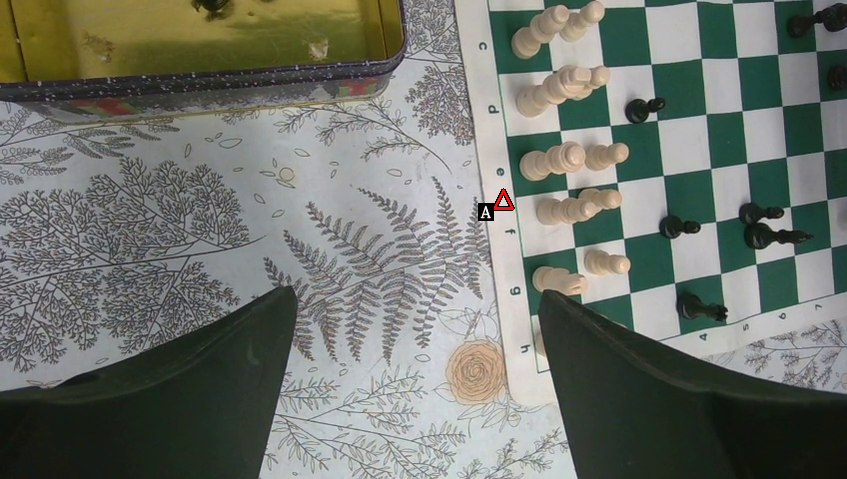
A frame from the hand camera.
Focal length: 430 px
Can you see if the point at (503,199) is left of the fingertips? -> no
